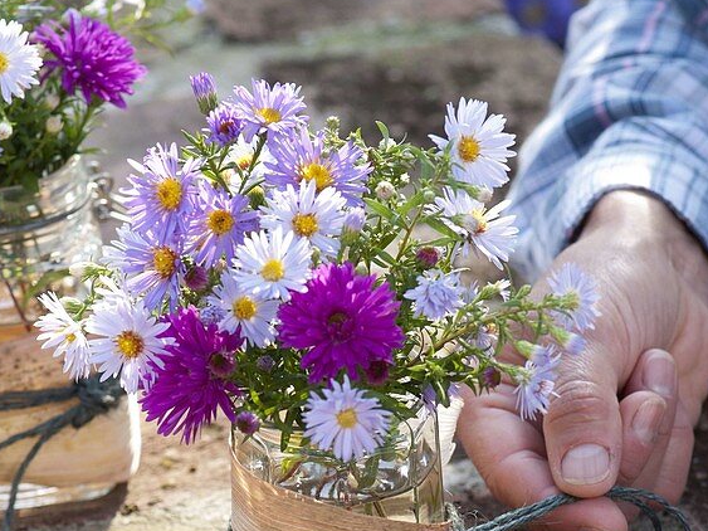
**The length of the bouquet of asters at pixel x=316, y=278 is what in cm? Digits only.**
16.6

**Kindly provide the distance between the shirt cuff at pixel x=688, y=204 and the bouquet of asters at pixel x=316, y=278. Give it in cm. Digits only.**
30.8

